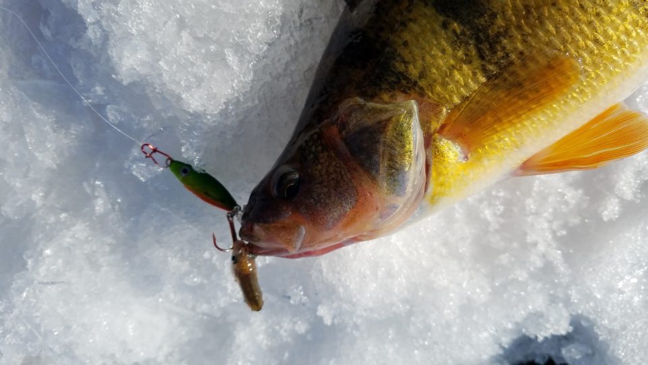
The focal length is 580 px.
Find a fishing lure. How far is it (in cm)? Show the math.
Position in the image: (233, 209)
Opposite edges: (149, 143), (262, 305)
Apparent span = √((262 - 149)² + (305 - 143)²) = 198 px
Real span ≈ 6.7 cm
Distance = focal length × real span / apparent span = 580 × 6.7 / 198 = 19.6 cm
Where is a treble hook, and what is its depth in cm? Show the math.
Position in the image: (231, 229)
Opposite edges: (221, 250), (237, 205)
Apparent span = √((237 - 221)² + (250 - 205)²) = 48 px
Real span ≈ 1.6 cm
Distance = focal length × real span / apparent span = 580 × 1.6 / 48 = 19.3 cm
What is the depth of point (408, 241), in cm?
23.6
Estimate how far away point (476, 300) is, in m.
0.236
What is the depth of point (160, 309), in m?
0.234
